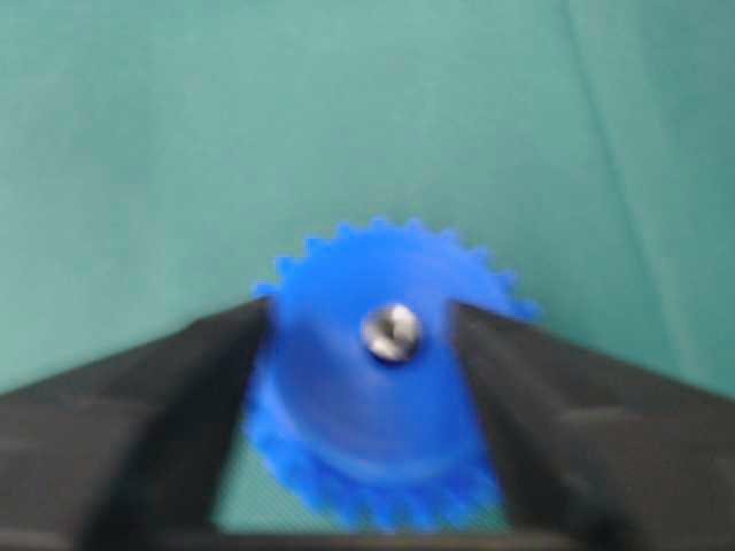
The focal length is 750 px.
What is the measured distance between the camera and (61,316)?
0.717 feet

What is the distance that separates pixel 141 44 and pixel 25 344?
0.362 ft

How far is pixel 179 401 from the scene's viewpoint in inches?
4.34

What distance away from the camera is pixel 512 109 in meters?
0.246

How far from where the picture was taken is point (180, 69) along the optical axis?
0.828ft

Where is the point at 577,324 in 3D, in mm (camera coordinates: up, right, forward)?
(-11, 62, 218)

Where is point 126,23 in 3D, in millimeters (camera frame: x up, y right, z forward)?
(92, -82, 260)

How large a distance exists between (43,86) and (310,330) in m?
0.146

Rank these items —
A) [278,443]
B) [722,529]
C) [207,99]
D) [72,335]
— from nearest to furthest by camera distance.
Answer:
[722,529] → [278,443] → [72,335] → [207,99]

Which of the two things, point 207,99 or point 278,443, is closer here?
point 278,443

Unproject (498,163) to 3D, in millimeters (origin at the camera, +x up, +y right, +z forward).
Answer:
(39, 43, 238)

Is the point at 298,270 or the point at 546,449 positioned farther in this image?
the point at 298,270

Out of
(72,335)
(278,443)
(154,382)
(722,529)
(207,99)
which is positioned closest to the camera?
(722,529)

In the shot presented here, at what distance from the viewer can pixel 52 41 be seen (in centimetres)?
25.7

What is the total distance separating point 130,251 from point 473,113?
0.388ft

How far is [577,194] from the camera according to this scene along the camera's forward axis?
0.234 metres

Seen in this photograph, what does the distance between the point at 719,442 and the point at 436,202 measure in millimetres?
154

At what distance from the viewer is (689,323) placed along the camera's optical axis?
0.714 ft

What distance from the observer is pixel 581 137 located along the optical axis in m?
0.242

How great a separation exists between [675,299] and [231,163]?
0.467 ft

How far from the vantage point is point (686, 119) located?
9.63 inches

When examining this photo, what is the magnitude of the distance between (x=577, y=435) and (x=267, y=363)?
0.082m

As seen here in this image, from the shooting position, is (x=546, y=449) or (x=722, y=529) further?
(x=546, y=449)
